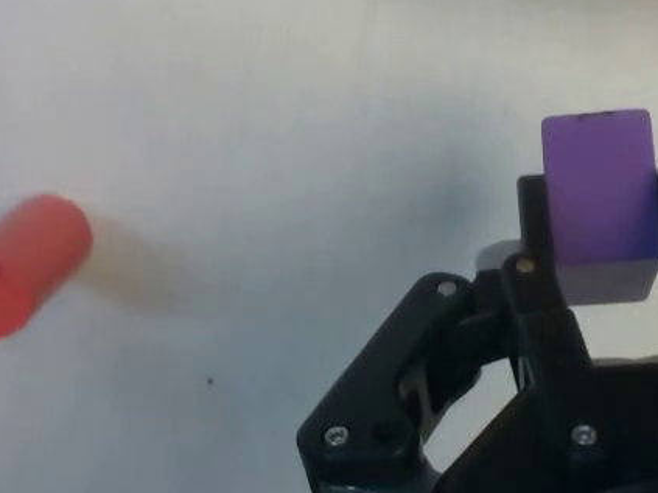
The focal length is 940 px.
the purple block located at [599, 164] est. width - 0.023m.
